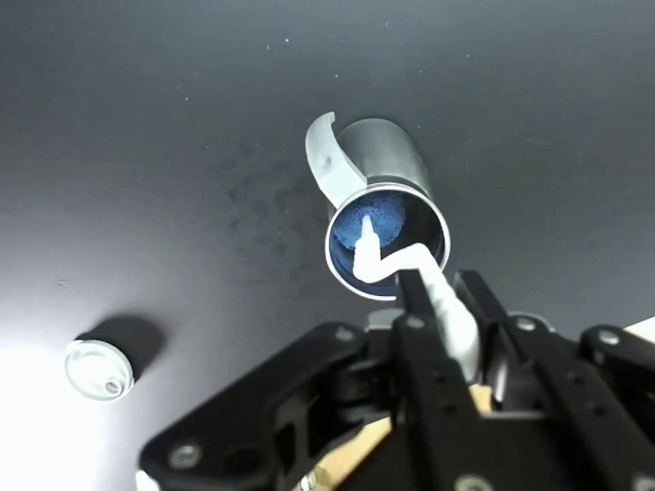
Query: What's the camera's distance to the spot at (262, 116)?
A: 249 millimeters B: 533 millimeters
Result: B
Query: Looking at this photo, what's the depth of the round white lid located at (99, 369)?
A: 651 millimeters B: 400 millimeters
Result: A
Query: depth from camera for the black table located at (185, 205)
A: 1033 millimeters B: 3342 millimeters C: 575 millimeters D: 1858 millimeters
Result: C
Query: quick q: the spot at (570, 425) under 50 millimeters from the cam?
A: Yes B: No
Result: B
